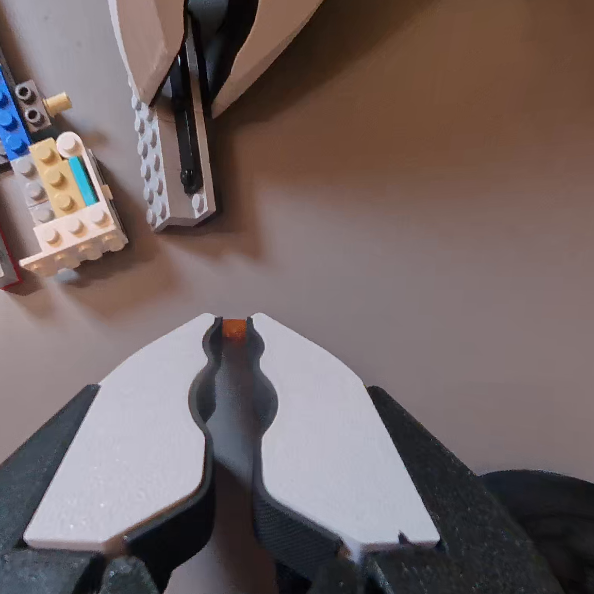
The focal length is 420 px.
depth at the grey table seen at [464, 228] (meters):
0.167
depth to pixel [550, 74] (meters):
0.180
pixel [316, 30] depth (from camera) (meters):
0.167
